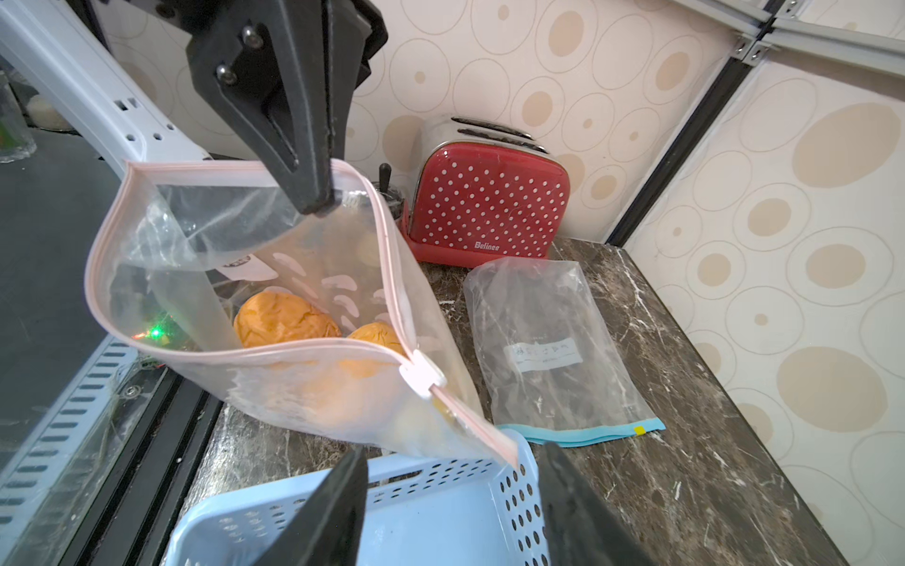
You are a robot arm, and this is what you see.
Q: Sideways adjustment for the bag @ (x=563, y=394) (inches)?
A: Right by 5.9 in.
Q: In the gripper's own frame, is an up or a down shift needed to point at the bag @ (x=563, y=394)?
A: Down.
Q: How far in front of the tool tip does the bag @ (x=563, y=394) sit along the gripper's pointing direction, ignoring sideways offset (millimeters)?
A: 257 mm.
